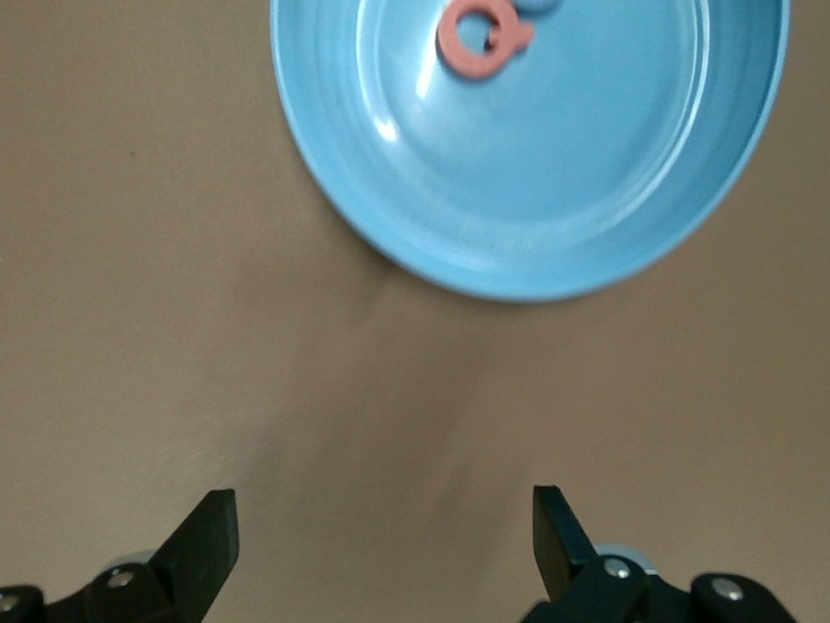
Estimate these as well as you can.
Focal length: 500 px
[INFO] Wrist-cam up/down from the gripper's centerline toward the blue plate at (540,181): Up
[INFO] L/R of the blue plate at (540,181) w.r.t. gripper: Right
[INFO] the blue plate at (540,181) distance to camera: 0.218 meters
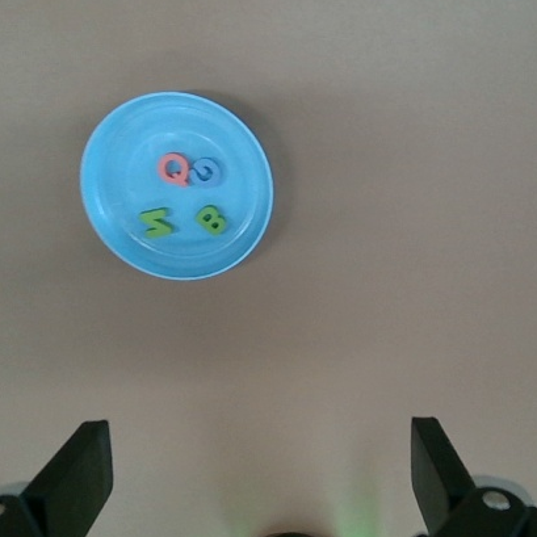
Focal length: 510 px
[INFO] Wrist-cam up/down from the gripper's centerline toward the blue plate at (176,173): Up
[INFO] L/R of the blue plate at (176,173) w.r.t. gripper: Left
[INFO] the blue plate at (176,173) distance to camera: 0.530 meters
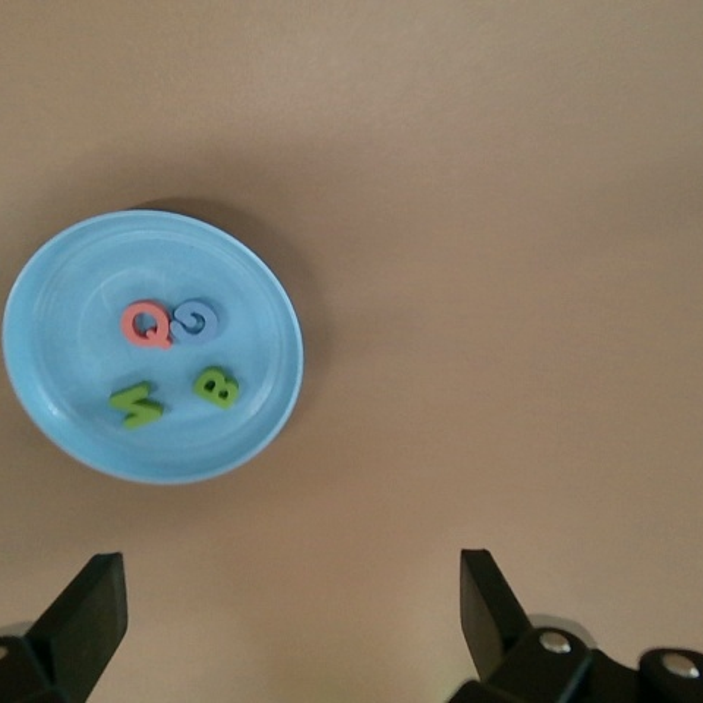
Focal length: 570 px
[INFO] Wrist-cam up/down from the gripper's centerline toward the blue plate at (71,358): Up
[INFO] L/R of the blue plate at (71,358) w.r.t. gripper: Left
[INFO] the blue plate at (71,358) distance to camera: 0.396 meters
